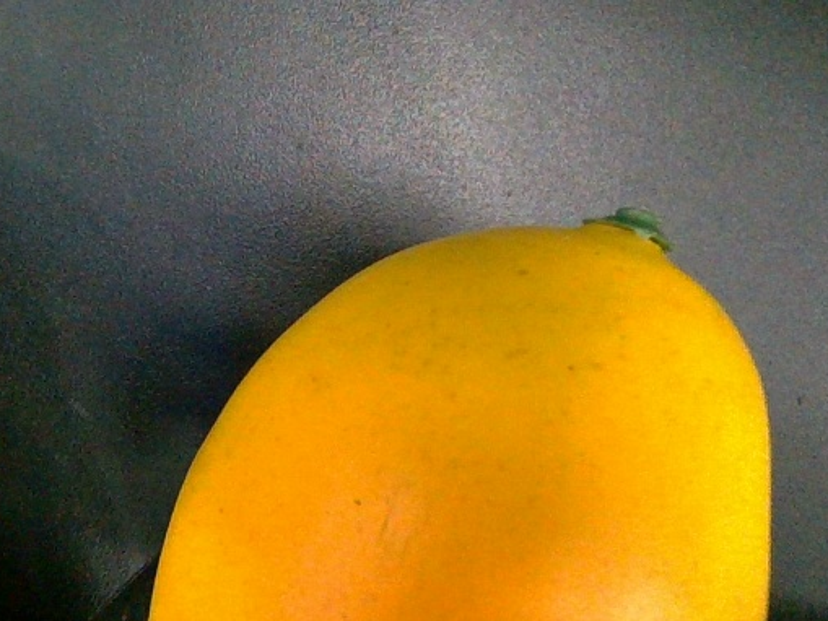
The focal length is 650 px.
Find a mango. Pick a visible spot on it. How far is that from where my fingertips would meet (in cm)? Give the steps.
Where the fingertips would meet: at (404, 543), depth ~ 10.0 cm
Mango: at (483, 506), depth ~ 5.4 cm
Forward = object depth - fingertip depth = 5.4 - 10.0 = -4.6 cm
Right of the fingertips ~ 0.3 cm
Down from the fingertips ~ -1.3 cm
Straight-line distance = sqrt(forward**2 + right**2 + down**2) = sqrt((-4.6)**2 + 0.3**2 + (-1.3)**2) = 4.8 cm
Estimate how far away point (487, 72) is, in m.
0.087
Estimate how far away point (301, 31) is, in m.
0.086
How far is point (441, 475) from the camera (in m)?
0.055
